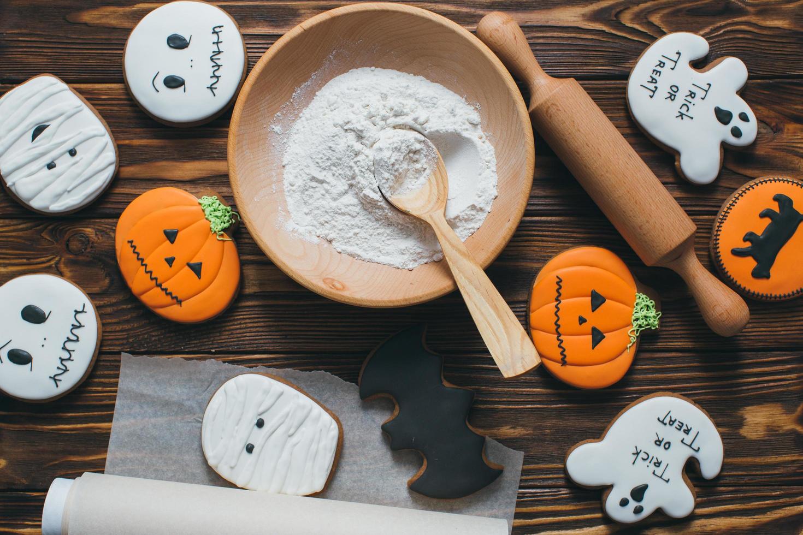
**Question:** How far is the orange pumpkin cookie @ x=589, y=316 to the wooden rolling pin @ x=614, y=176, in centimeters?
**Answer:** It comes to 9.0 cm.

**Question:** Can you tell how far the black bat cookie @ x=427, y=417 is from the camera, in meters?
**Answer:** About 0.463 m from the camera.

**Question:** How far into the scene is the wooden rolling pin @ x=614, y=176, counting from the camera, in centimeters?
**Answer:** The wooden rolling pin @ x=614, y=176 sits about 44.4 cm away.

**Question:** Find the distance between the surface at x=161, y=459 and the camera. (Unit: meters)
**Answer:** That's 0.470 m.

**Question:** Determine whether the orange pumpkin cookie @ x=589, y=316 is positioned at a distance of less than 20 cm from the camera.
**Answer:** no

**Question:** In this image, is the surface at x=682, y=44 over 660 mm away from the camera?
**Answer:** no

